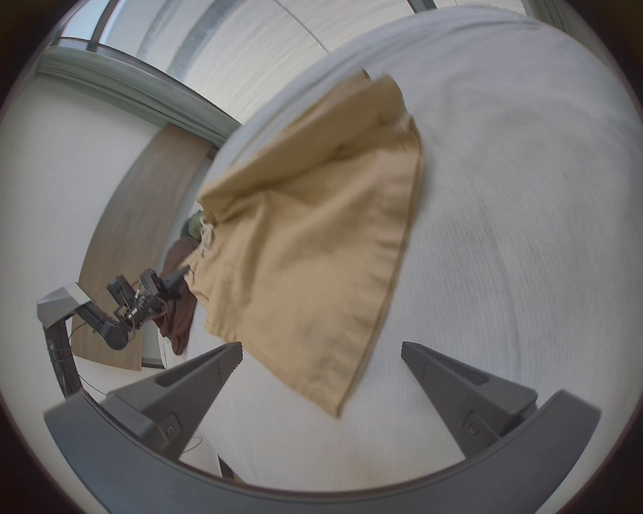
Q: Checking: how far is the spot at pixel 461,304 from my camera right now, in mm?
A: 76
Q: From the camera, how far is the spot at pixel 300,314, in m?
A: 0.145
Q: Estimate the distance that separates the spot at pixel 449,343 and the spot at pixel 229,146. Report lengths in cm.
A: 118.6
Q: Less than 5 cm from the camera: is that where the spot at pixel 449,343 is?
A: no
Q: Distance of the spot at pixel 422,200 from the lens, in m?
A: 0.106
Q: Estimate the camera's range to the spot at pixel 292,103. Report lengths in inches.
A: 15.1
